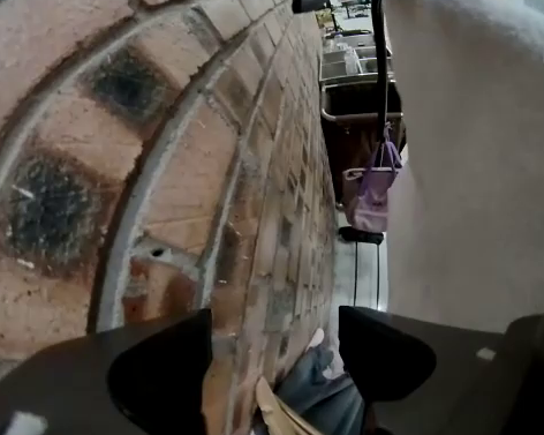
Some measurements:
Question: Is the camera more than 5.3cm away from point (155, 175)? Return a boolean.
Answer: True

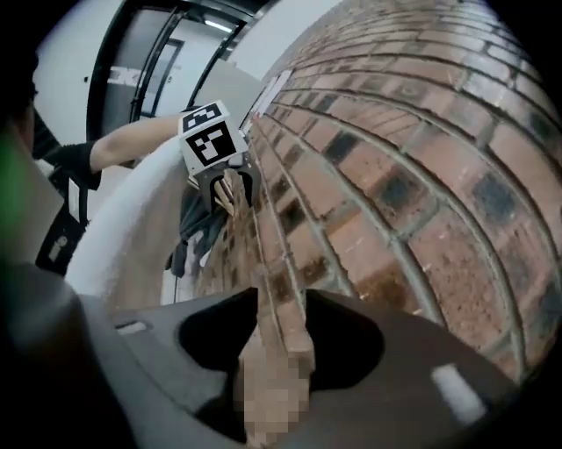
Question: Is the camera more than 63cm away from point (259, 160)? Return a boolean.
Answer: False

